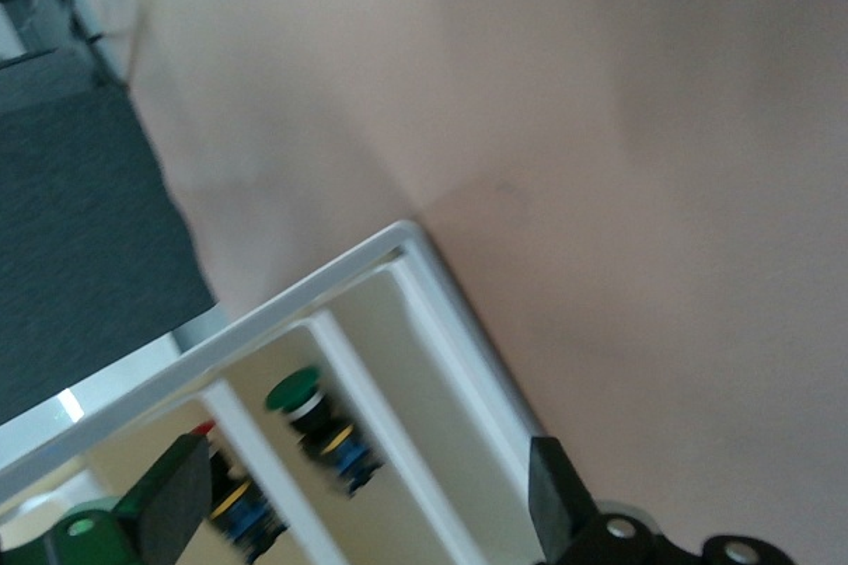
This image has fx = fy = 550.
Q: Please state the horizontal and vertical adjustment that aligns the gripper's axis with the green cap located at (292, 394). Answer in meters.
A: left: 0.058m, then down: 0.033m
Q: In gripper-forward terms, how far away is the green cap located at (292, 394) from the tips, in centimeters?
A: around 16.2cm
